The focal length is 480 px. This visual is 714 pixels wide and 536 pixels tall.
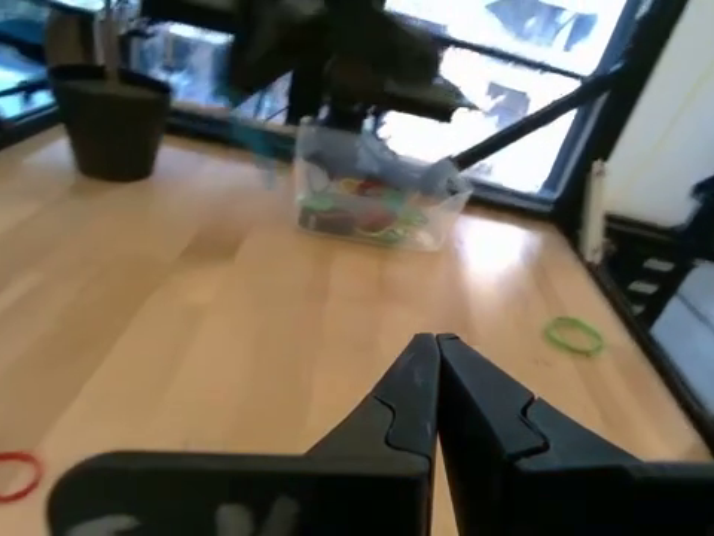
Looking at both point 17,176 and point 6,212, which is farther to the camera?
point 17,176

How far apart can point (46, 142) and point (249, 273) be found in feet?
1.115

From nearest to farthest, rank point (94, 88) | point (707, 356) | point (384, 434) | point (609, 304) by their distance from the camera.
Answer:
point (384, 434) < point (94, 88) < point (609, 304) < point (707, 356)

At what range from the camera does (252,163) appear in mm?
680

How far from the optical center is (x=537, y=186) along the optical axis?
0.773m

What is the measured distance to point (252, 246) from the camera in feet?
1.623

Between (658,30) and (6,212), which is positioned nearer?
(6,212)

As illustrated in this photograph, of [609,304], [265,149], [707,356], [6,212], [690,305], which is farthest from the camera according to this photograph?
[690,305]

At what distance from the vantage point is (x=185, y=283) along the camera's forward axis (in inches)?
16.47

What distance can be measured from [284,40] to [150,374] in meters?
0.230

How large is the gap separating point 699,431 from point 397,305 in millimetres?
286

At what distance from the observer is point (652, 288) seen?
2.565 ft

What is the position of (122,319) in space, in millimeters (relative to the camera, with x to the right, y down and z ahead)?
(-175, 39, 366)

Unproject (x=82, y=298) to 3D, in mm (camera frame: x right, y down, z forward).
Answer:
(-210, 24, 375)

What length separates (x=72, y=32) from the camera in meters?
2.301

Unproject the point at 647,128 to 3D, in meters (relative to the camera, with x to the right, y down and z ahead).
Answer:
(1.625, -0.777, 2.617)

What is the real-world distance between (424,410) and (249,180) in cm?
59.4

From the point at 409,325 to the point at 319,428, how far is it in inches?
5.90

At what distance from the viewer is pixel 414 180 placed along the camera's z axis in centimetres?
65.9

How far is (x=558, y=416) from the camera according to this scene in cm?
6.7

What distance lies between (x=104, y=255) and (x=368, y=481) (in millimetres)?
452

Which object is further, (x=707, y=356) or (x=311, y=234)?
(x=707, y=356)

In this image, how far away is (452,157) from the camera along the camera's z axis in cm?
69.4
